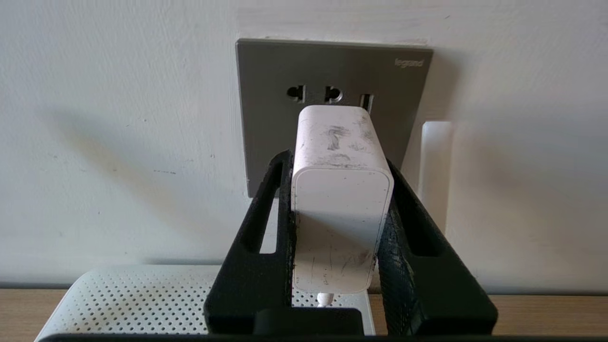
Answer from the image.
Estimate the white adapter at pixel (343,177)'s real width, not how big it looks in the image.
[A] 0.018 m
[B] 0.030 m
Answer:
B
